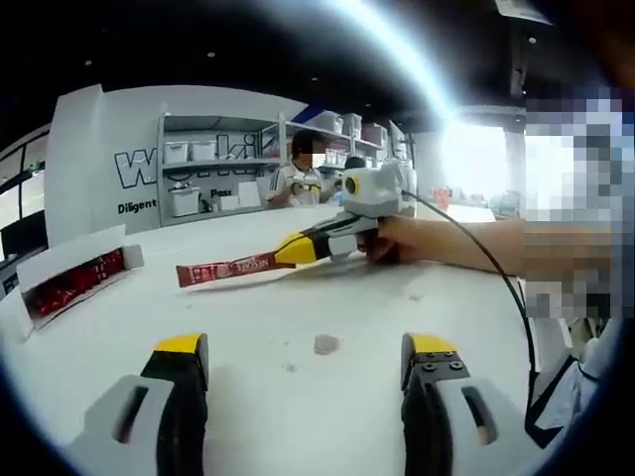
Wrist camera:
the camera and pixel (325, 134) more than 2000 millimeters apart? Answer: Yes.
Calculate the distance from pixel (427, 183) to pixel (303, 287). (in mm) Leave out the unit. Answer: 5496
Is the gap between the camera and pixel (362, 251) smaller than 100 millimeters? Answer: No.
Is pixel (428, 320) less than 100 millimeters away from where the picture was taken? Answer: No.
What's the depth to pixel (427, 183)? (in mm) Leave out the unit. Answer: 4673
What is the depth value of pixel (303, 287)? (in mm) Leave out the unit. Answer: 269
